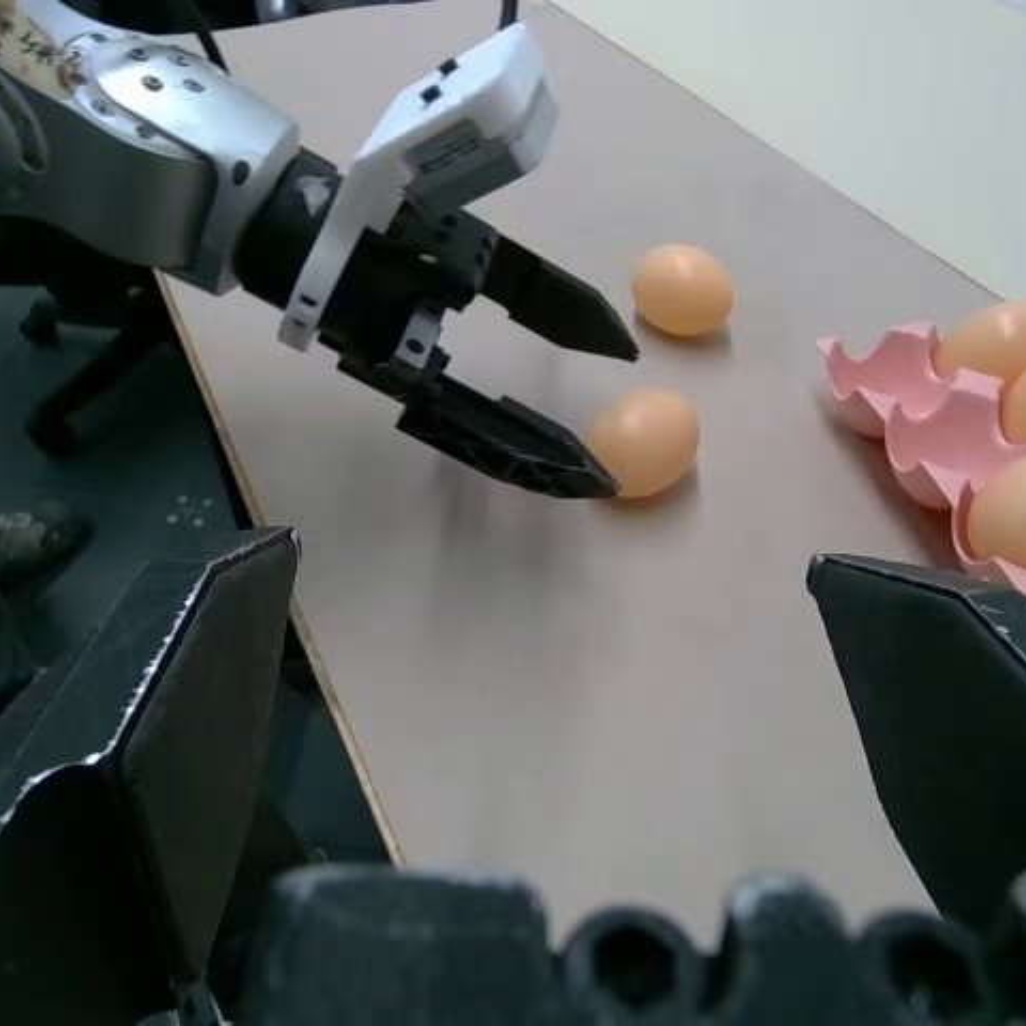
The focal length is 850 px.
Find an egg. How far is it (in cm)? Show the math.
Position in the image: (644, 439)
Edge pixels: (622, 398), (677, 482)
Apparent span = sqrt((677 - 622)**2 + (482 - 398)**2) = 100 px
True span ~ 3.7 cm
Depth = focal length * true span / apparent span = 850 * 3.7 / 100 = 31.4 cm
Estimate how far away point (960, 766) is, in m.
0.074
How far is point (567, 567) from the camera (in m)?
0.300
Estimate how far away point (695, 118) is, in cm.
56.5
